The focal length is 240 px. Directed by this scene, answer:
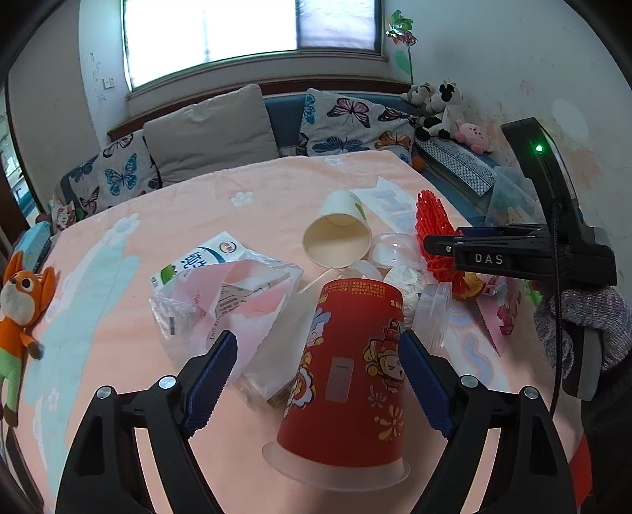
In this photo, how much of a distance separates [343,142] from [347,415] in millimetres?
1137

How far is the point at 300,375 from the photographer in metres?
0.127

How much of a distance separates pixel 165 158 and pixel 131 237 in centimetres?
82.2

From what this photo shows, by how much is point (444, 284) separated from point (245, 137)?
105.3 cm

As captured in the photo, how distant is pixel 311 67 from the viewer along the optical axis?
1.359 metres

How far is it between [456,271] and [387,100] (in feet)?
4.206

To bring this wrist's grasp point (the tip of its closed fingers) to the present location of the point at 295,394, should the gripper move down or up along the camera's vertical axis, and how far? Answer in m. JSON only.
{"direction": "down", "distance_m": 0.035}

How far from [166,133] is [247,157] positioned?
424mm

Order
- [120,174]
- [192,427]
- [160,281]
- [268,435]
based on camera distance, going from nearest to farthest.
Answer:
[192,427] < [268,435] < [160,281] < [120,174]

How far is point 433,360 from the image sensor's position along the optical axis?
87 mm

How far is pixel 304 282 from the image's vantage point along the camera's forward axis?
10.46 inches

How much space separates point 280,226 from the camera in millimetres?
333

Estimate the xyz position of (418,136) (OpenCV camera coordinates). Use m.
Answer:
(0.559, -0.720, 1.100)

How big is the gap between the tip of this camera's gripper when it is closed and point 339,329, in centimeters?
1.4

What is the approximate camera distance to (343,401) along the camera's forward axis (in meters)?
0.105

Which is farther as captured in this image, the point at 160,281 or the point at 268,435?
the point at 160,281

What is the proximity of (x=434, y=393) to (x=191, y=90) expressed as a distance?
2026 millimetres

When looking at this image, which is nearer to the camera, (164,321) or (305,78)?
(164,321)

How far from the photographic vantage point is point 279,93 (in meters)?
1.154

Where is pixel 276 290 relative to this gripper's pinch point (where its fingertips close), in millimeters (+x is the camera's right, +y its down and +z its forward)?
(-29, -19, 53)

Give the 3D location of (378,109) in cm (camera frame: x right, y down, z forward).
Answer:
(31.5, -79.7, 99.7)

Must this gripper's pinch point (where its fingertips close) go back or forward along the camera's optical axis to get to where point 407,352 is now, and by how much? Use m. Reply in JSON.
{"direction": "back", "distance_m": 0.024}

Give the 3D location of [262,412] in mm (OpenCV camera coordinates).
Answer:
(-44, 119, 174)

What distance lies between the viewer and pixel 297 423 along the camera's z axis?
10.7 centimetres

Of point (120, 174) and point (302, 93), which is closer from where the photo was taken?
point (120, 174)

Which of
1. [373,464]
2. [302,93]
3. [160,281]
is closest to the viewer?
[373,464]

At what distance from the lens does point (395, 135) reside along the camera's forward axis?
103.9cm
